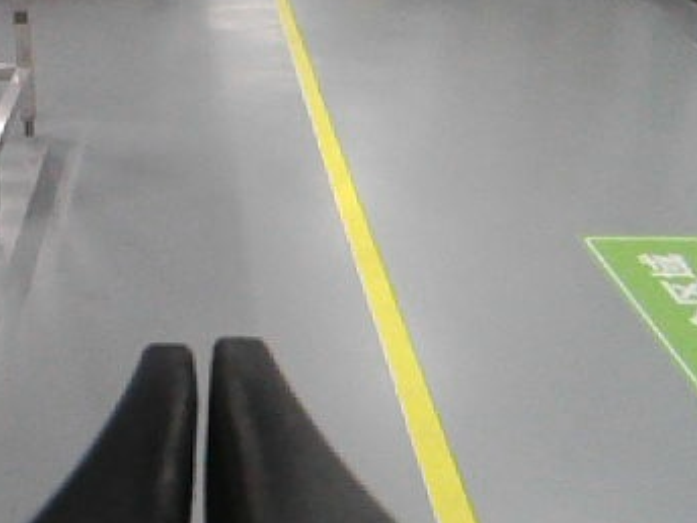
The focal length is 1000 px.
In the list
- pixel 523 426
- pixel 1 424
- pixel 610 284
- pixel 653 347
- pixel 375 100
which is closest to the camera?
pixel 1 424

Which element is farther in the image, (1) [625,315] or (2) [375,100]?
(2) [375,100]

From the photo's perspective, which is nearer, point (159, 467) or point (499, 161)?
point (159, 467)

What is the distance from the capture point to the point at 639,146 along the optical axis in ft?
9.205

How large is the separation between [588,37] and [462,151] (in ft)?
4.274

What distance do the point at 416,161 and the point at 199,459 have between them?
2.504 meters

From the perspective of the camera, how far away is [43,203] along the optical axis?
7.357 ft

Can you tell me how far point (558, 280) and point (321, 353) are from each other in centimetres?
57.2

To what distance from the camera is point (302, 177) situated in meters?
2.472

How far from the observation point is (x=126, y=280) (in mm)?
1976

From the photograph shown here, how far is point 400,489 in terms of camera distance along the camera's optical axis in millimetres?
1527

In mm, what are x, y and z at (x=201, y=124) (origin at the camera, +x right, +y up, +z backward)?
(-405, 379, -2751)

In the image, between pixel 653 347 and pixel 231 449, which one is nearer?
pixel 231 449

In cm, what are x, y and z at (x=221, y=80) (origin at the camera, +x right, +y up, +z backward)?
(-39.0, 56.5, -308.1)

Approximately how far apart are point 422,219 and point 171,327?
28.07 inches

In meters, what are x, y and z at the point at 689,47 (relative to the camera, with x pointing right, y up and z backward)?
(1.193, 0.763, -3.704)

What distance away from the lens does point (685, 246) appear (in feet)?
7.565

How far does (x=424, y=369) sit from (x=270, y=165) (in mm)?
899

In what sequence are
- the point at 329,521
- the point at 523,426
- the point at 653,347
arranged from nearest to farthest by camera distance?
the point at 329,521 → the point at 523,426 → the point at 653,347

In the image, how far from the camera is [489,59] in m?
3.439

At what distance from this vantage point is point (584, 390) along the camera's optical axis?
1.794m

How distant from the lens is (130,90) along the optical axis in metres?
2.954

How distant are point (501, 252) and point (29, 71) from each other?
1.266 meters
